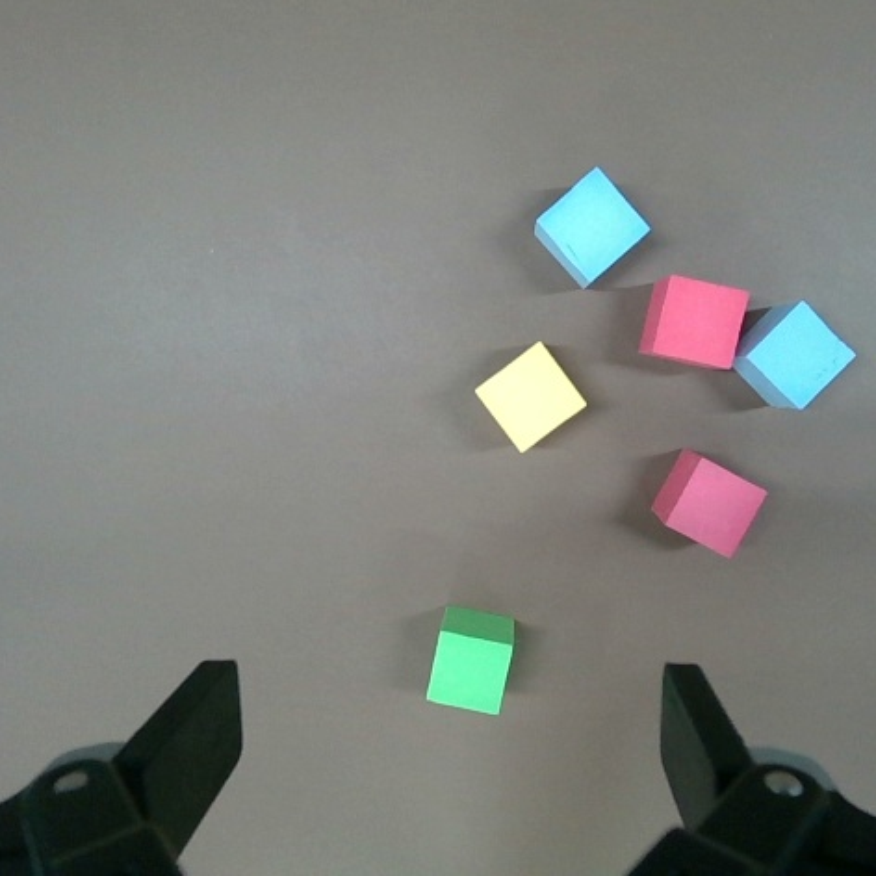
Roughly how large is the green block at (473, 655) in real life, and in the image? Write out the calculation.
Physical size: about 7.7 cm
Endpoints: (462, 708), (482, 614)
Apparent size = sqrt((482 - 462)^2 + (708 - 614)^2) = 96 px
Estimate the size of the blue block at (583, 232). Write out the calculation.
Physical size: about 6.7 cm
Endpoints: (557, 257), (625, 196)
Apparent size = sqrt((625 - 557)^2 + (257 - 196)^2) = 91 px
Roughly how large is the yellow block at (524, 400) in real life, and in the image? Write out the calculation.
Physical size: about 6.2 cm
Endpoints: (497, 422), (562, 373)
Apparent size = sqrt((562 - 497)^2 + (422 - 373)^2) = 81 px
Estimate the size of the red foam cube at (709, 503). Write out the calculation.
Physical size: about 7.1 cm
Endpoints: (667, 481), (748, 525)
Apparent size = sqrt((748 - 667)^2 + (525 - 481)^2) = 92 px
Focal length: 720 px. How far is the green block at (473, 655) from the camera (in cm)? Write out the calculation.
Distance = focal length * physical size / apparent size = 720 * 7.7 / 96 = 57.8 cm
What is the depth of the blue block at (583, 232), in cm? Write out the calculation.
Distance = focal length * physical size / apparent size = 720 * 6.7 / 91 = 53.0 cm
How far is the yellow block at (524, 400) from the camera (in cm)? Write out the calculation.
Distance = focal length * physical size / apparent size = 720 * 6.2 / 81 = 55.1 cm
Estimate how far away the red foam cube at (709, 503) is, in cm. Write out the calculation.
Distance = focal length * physical size / apparent size = 720 * 7.1 / 92 = 55.6 cm
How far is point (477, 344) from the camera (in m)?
0.603
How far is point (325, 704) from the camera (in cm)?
64.1
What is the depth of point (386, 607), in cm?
63.0
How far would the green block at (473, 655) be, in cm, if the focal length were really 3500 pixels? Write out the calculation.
Distance = focal length * physical size / apparent size = 3500 * 7.7 / 96 = 280.7 cm
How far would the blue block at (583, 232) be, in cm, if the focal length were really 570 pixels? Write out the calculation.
Distance = focal length * physical size / apparent size = 570 * 6.7 / 91 = 42.0 cm
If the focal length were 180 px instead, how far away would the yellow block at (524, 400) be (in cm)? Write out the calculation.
Distance = focal length * physical size / apparent size = 180 * 6.2 / 81 = 13.8 cm
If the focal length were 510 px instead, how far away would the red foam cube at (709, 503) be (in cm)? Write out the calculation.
Distance = focal length * physical size / apparent size = 510 * 7.1 / 92 = 39.4 cm
